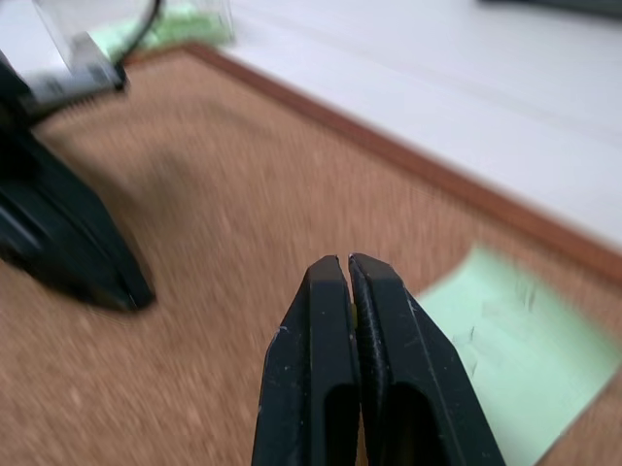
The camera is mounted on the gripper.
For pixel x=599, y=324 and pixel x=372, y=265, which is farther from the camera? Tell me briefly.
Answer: I think pixel x=599, y=324.
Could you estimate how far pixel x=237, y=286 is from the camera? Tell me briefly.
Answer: Roughly 13.4 centimeters from the viewpoint.
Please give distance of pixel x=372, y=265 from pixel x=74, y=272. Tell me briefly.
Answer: Roughly 9.2 centimeters.
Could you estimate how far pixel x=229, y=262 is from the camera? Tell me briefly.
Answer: 14.2 centimeters, roughly.
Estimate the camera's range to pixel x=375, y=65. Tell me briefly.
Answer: Estimated at 29.2 centimeters.
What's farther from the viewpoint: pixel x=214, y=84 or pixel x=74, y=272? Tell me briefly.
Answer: Looks like pixel x=214, y=84.
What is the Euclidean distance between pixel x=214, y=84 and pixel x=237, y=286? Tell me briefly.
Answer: I get 17.1 centimeters.
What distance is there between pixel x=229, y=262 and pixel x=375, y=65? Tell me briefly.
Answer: About 22.0 centimeters apart.
